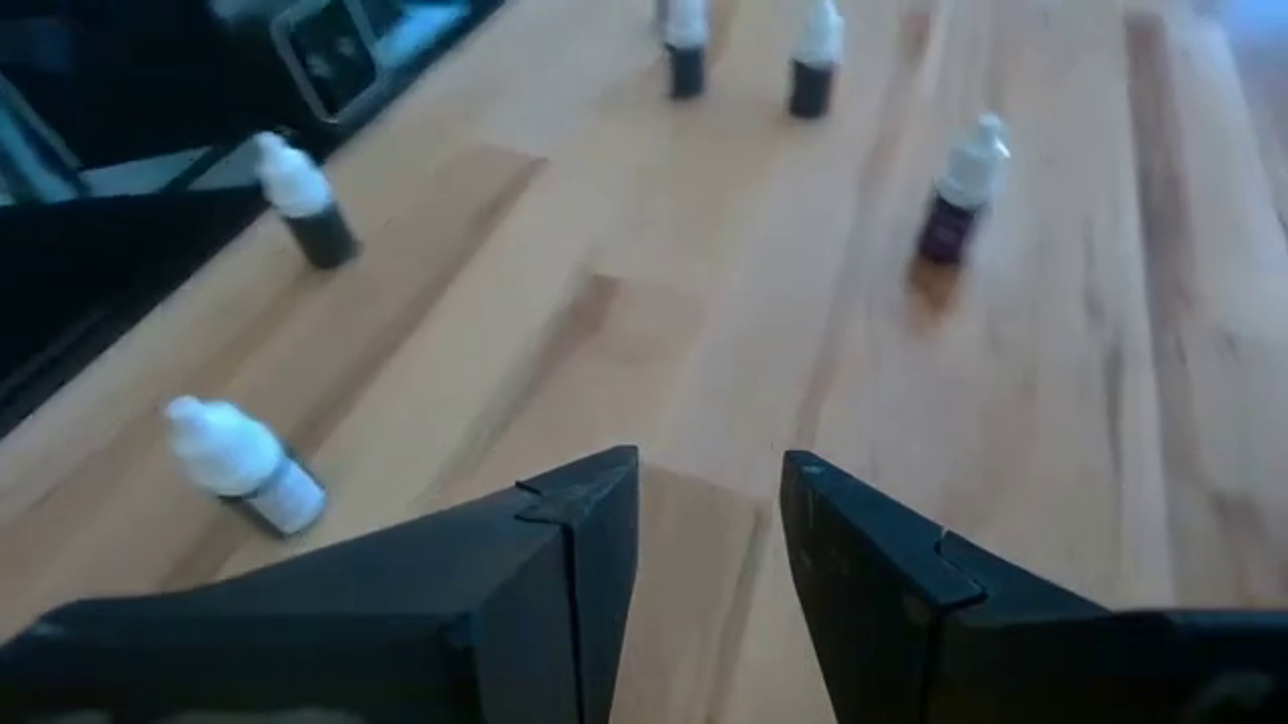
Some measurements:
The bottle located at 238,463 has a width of 0.8 inches.
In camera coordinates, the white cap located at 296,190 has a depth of 8.4 inches.
